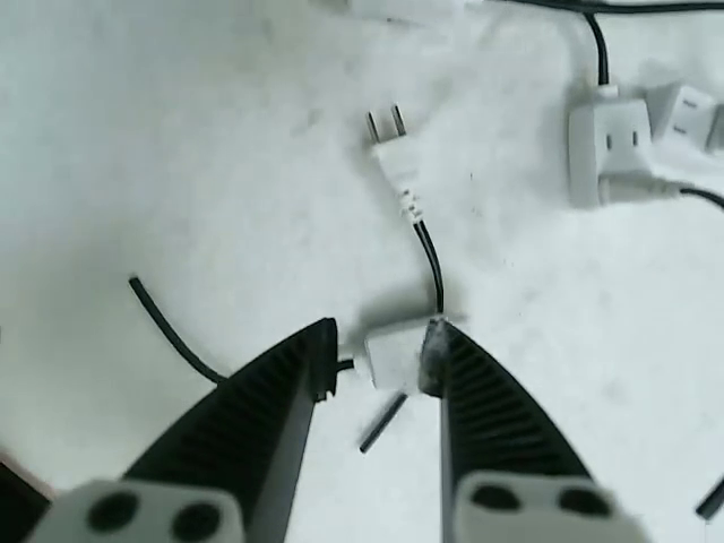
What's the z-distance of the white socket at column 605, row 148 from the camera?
about 217 millimetres
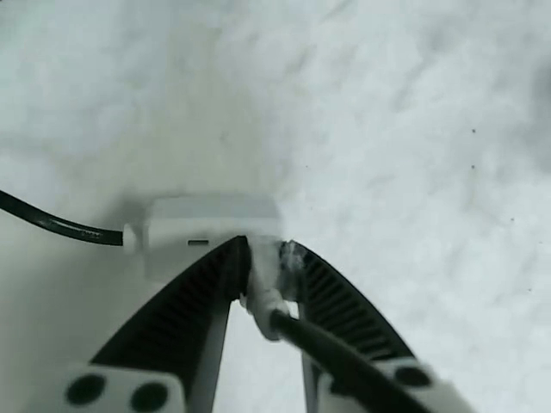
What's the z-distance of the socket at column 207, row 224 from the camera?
about 149 millimetres
